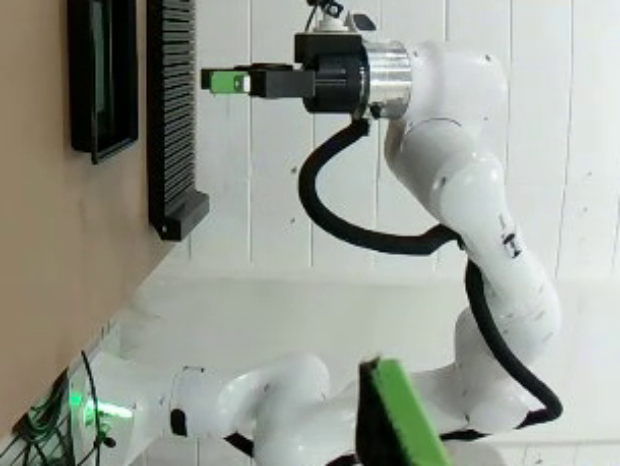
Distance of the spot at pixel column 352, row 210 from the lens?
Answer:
84.0 in
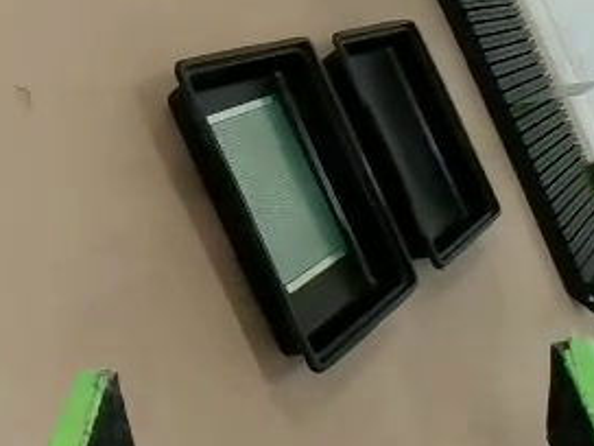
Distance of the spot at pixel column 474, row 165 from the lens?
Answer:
26.2 in
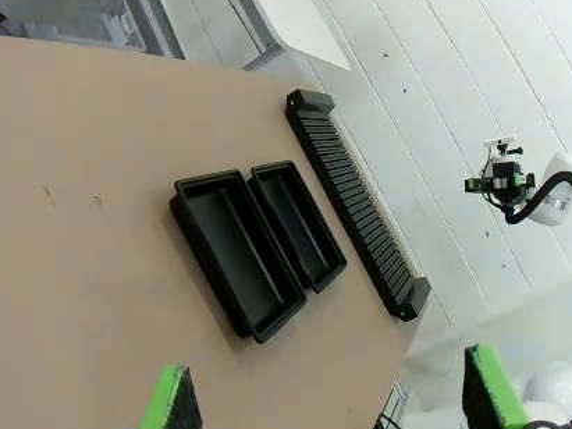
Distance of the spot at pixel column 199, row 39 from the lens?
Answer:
93.2 in
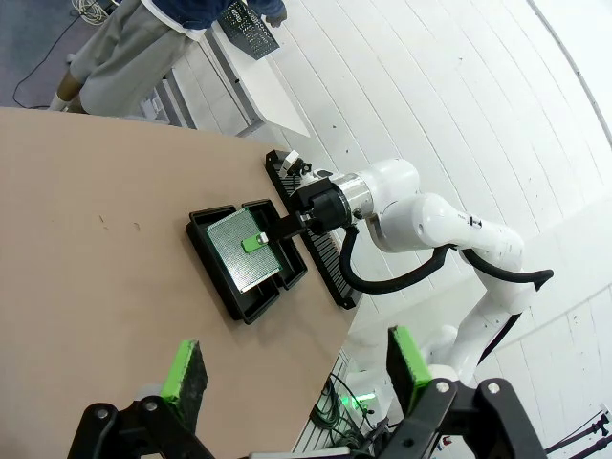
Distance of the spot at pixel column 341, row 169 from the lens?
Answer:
79.9 in
